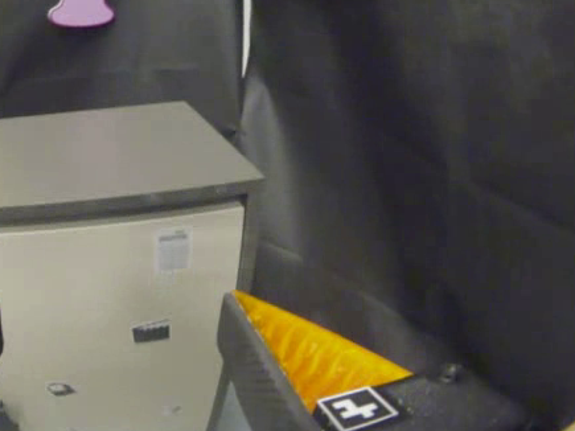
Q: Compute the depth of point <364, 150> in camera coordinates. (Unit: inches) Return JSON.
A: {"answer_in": 29.7}
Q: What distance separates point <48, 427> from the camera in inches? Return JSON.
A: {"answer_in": 21.3}
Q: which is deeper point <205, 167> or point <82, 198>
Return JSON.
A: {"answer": "point <205, 167>"}
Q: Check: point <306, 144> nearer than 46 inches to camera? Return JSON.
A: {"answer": true}
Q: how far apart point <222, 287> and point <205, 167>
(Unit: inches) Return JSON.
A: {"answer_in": 6.4}
